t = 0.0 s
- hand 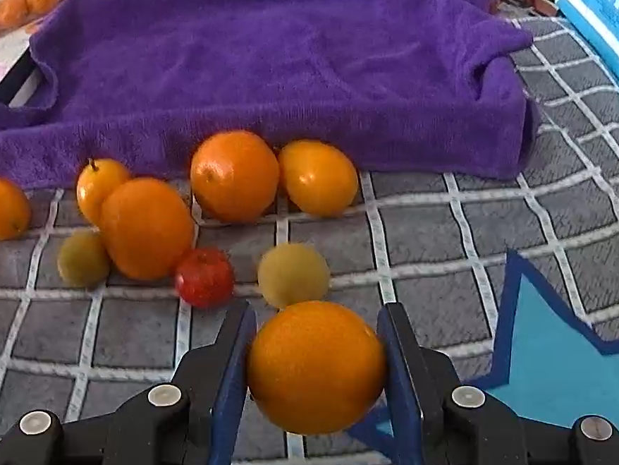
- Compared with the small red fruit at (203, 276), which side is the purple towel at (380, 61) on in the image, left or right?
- right
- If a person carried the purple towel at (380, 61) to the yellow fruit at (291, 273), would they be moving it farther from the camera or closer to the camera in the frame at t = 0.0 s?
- closer
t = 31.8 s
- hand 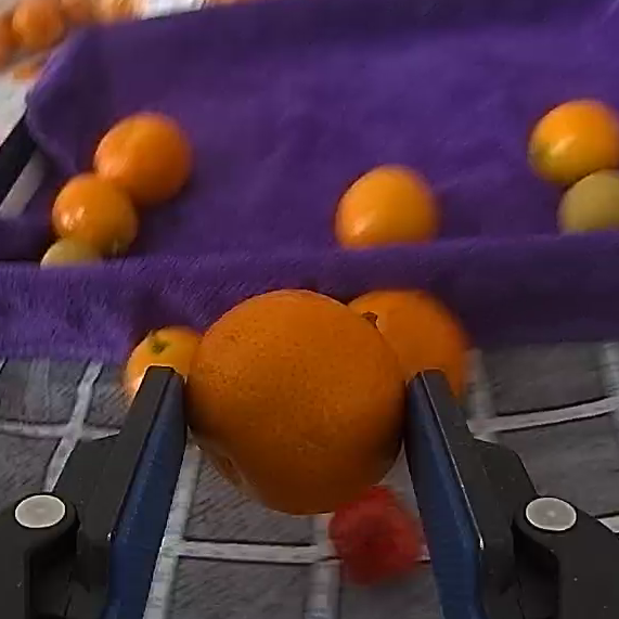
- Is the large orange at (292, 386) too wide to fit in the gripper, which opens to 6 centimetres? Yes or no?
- no
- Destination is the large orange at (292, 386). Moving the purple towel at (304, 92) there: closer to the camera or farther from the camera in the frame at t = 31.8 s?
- closer
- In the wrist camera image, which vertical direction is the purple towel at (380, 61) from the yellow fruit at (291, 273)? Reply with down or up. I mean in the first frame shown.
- up
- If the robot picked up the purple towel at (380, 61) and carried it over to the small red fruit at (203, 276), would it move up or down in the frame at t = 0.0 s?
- down
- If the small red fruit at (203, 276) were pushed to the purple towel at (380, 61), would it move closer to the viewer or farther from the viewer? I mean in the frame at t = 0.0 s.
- farther
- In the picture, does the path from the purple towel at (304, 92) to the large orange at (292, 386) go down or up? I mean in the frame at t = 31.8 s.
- down
